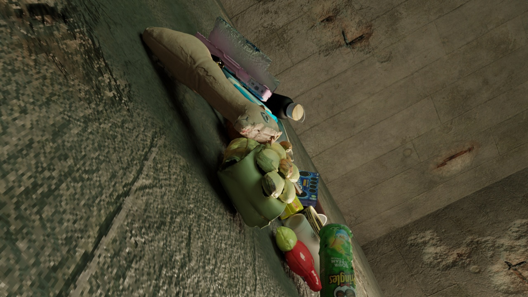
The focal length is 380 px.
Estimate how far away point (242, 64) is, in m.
0.891
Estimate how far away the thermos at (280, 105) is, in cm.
101.7
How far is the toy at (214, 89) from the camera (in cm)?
58.7
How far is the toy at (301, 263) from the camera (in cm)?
69.0
